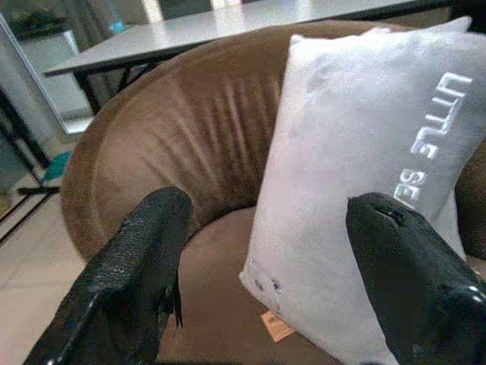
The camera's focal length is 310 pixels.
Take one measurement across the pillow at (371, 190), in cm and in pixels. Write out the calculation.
True size ~ 21.9 cm
Edges: (267, 167), (443, 206)
Size in pixels = sqrt((443 - 267)**2 + (206 - 167)**2) = 180 px
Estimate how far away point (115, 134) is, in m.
0.60
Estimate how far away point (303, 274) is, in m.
0.39
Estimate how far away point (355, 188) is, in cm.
33.6
